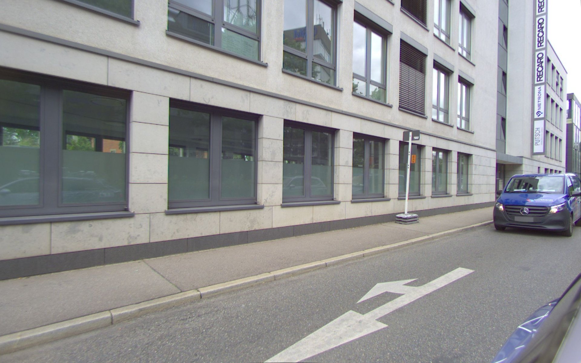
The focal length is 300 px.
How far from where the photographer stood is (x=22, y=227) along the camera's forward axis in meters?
4.13

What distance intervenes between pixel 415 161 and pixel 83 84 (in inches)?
365

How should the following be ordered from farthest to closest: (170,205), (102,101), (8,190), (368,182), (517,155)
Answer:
1. (517,155)
2. (368,182)
3. (102,101)
4. (170,205)
5. (8,190)

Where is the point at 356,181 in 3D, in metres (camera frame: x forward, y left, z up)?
(9.31, -2.16, -0.11)

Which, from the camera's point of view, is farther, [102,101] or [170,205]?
[102,101]

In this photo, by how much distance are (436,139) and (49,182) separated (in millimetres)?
12856

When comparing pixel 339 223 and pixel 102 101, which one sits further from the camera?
pixel 339 223

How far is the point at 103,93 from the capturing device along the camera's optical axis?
494 cm

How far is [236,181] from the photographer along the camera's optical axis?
6.60m

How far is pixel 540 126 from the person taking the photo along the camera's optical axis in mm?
23995

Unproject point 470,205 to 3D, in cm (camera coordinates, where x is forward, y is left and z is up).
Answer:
(1523, -934, -136)

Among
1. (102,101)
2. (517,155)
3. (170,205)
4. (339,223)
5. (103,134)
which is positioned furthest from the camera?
(517,155)

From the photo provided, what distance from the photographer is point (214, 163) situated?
6193 mm

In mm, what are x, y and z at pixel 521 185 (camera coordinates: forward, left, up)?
(11086, -8666, -256)

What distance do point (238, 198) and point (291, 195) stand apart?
4.95ft

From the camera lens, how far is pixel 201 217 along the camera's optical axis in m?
5.81

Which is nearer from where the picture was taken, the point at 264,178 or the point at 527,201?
the point at 264,178

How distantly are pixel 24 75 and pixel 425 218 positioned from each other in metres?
11.5

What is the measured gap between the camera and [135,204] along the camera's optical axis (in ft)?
16.6

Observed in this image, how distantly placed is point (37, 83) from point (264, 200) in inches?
171

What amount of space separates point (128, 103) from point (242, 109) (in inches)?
85.9

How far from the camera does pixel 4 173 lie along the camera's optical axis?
13.7 feet

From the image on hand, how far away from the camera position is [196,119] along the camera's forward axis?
8.58 m
